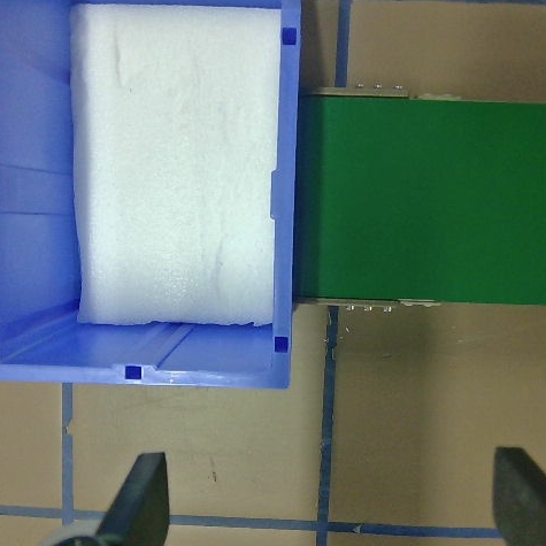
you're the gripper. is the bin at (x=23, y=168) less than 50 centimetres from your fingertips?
yes
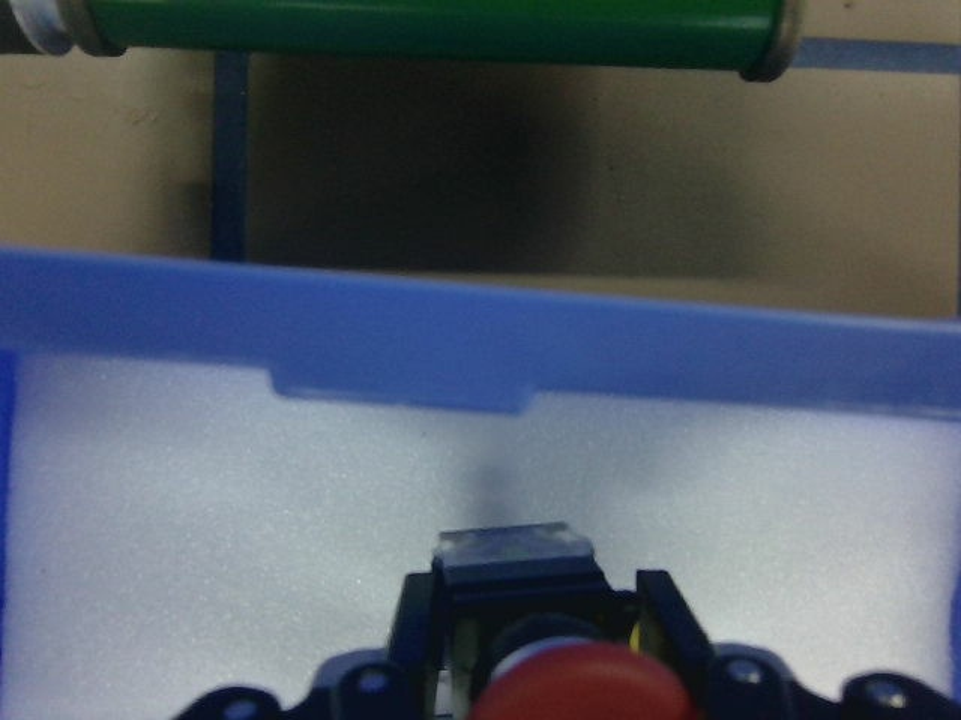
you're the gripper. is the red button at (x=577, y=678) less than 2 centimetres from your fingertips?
no
